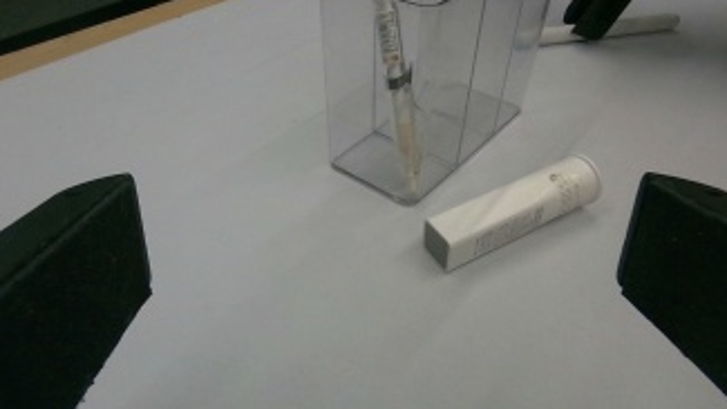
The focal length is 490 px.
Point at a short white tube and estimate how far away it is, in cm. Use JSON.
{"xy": [513, 213], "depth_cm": 21.8}
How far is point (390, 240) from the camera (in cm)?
23.5
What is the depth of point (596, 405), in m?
0.17
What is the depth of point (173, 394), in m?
0.18
